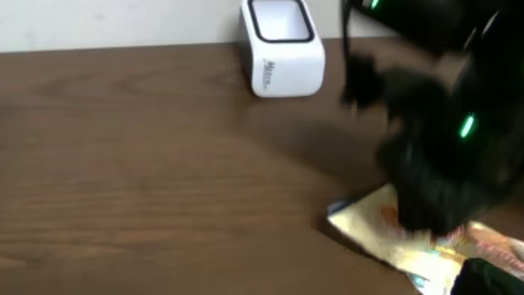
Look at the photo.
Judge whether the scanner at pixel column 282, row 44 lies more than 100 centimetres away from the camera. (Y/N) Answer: N.
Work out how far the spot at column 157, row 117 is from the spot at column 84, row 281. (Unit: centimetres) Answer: ~21 centimetres.
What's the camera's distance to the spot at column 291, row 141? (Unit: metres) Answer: ~0.51 metres.
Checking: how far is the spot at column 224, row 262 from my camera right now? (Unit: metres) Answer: ~0.38 metres.
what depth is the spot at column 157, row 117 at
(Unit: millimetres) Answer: ~515 millimetres.
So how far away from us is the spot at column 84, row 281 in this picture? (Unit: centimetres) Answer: ~35 centimetres.
